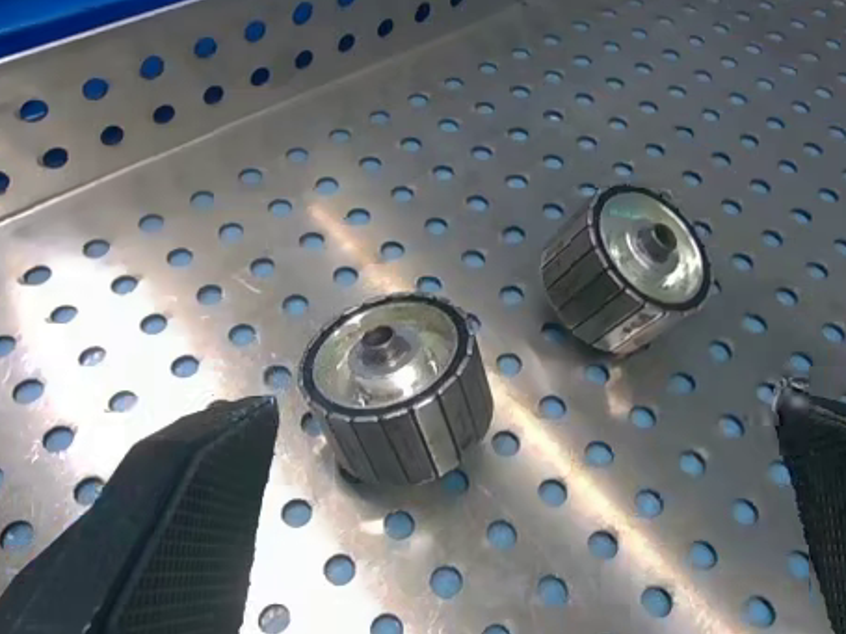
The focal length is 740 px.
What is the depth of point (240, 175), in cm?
21.8
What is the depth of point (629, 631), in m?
0.153
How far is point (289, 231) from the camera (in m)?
0.207
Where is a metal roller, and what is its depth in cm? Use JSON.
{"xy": [391, 374], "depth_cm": 15.1}
